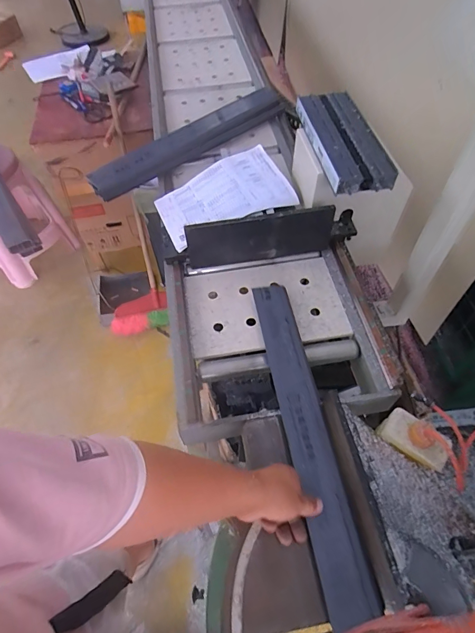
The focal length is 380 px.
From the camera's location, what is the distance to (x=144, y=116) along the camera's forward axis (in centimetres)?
140.7

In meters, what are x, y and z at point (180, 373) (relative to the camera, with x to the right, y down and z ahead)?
(-0.102, 0.102, 0.685)

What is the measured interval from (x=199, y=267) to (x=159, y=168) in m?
0.347

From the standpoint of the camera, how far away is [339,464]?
1.822ft

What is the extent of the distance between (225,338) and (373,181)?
0.396 meters

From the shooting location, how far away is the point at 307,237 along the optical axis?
2.687 ft

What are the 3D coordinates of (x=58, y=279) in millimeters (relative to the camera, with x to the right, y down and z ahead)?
(-880, -183, 1887)

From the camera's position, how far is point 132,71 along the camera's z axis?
157.0 cm

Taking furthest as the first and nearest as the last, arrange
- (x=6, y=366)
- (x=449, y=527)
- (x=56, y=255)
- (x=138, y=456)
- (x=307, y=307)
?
(x=56, y=255), (x=6, y=366), (x=307, y=307), (x=449, y=527), (x=138, y=456)

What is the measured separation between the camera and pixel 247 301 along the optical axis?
31.52 inches

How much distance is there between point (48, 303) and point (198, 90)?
117.5 cm

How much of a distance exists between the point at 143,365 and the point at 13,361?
621mm

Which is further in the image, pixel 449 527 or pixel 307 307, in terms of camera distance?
pixel 307 307

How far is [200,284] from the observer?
0.830 metres

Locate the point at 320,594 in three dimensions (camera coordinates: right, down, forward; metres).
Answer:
(0.106, 0.355, 0.490)

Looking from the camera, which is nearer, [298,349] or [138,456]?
[138,456]

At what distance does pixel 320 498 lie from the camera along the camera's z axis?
548 millimetres

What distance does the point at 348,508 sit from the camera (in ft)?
1.723

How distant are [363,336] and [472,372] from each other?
2.407 ft

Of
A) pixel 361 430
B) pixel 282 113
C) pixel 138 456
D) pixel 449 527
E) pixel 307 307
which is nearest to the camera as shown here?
pixel 138 456

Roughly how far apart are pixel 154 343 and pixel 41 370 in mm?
522

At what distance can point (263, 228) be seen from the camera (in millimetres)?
767

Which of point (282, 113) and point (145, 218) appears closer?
point (282, 113)
